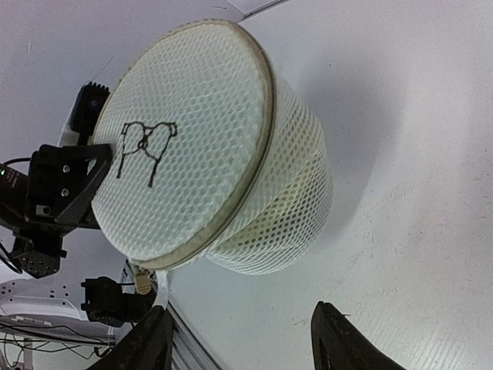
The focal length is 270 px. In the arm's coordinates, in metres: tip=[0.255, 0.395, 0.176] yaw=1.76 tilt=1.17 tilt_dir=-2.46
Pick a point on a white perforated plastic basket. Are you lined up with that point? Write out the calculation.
White perforated plastic basket: pixel (218, 176)
Where the gripper would land if lowered straight down: (392, 302)
Error right in the image: about 0.003 m
Error up in the image: about 0.057 m
Image right, in the arm's axes = (cos(yaw), sin(yaw)) = (cos(1.76), sin(1.76)) = (-0.188, 0.982)
Image up, in the arm's axes = (-sin(yaw), cos(yaw)) = (-0.982, -0.188)
Move = error right * image right + error up * image up = 0.003 * (-0.188, 0.982) + 0.057 * (-0.982, -0.188) = (-0.057, -0.008) m
New position = tip + move = (0.255, 0.395) + (-0.057, -0.008) = (0.198, 0.387) m
Length of the move = sqrt((-0.057)^2 + (-0.008)^2) = 0.058 m
Lined up (within 0.02 m)? 0.058 >= 0.02, so no
